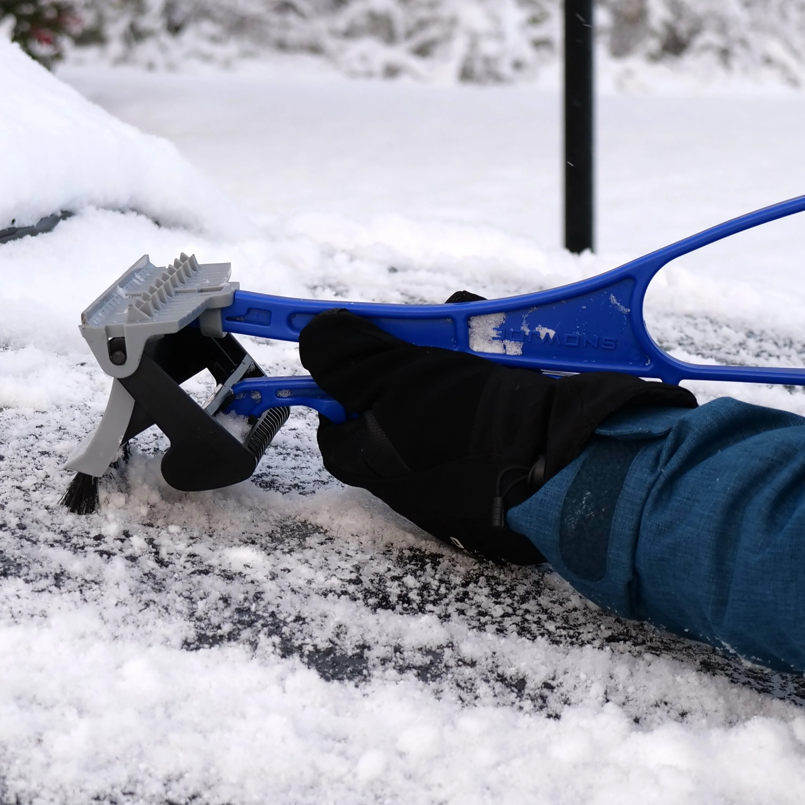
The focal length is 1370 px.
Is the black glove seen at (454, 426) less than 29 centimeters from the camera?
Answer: Nope
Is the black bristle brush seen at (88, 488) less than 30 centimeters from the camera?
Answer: Nope
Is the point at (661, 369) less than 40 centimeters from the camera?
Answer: Nope
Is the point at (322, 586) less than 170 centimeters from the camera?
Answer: Yep
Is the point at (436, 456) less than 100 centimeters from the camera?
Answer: Yep
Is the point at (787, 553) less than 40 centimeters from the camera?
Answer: Nope
